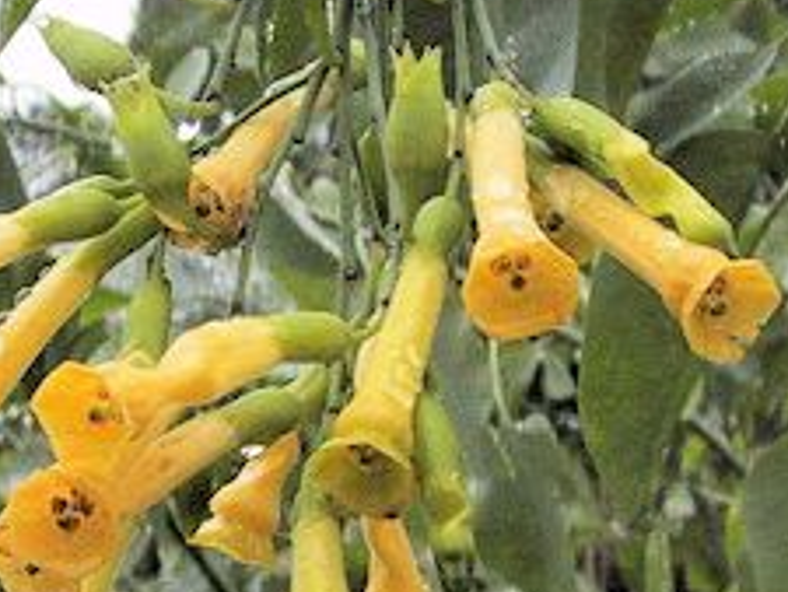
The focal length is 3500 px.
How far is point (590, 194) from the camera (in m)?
0.34
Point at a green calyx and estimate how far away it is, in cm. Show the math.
Location: (418, 131)
Opposite edges: (408, 222), (422, 54)
Apparent size = sqrt((422 - 408)**2 + (222 - 54)**2) = 169 px
Actual size ~ 1.6 cm
Distance from the camera = focal length * actual size / apparent size = 3500 * 1.6 / 169 = 33.1 cm
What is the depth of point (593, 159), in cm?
33.9
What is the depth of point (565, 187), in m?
0.34
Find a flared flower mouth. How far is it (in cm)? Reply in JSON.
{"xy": [50, 530], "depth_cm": 31.4}
